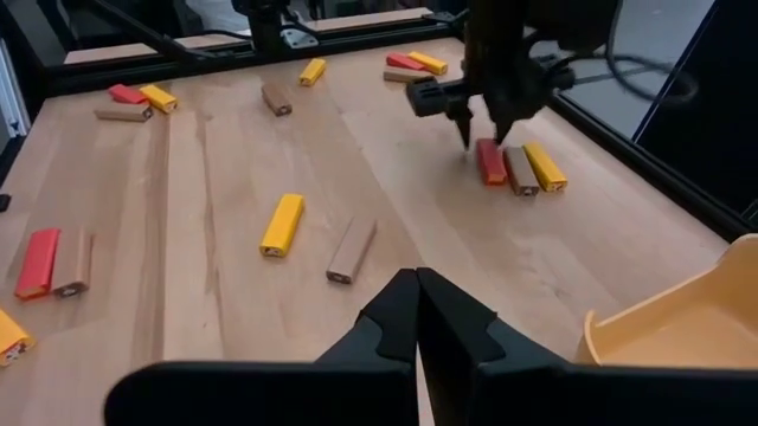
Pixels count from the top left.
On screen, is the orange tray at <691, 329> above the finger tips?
Nope

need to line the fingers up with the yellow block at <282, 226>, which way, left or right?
Left

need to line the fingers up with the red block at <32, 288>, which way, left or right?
Left

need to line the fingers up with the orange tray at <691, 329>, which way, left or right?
Right

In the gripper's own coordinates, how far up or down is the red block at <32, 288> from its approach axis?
Down by 12 cm

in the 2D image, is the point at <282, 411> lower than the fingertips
Yep

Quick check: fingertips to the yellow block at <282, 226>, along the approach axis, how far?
25 cm

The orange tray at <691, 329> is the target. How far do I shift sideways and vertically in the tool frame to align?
Right by 24 cm, down by 14 cm

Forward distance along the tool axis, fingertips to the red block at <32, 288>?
19 cm

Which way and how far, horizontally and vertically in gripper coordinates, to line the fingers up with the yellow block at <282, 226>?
Left by 11 cm, down by 9 cm

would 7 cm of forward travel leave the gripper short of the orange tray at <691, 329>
Yep

